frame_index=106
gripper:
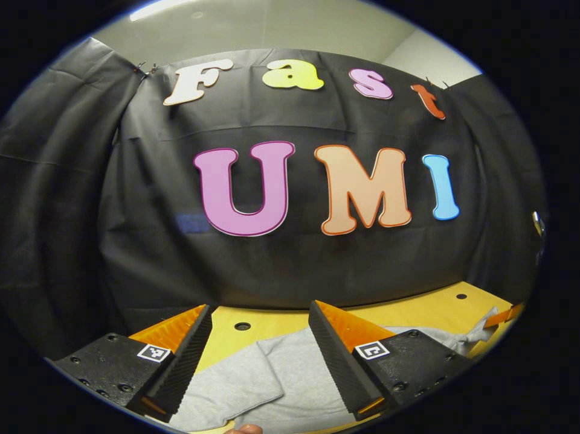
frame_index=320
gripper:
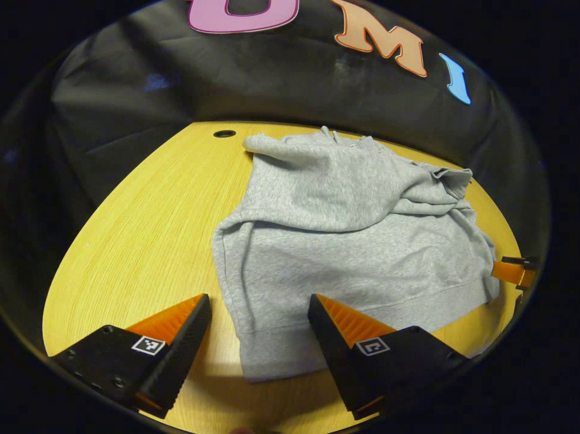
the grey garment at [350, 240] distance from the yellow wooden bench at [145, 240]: 224 millimeters.
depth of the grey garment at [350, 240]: 194 millimeters.
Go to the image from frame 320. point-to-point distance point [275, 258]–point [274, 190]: 94 millimeters.
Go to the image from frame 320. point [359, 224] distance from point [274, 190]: 106 millimeters.
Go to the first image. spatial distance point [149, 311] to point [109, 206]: 472 millimeters.
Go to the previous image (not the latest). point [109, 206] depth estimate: 463 millimeters.
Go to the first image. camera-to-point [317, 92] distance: 581 millimeters.
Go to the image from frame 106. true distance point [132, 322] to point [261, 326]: 523 millimeters.
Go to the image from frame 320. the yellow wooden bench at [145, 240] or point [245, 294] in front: Point [245, 294].
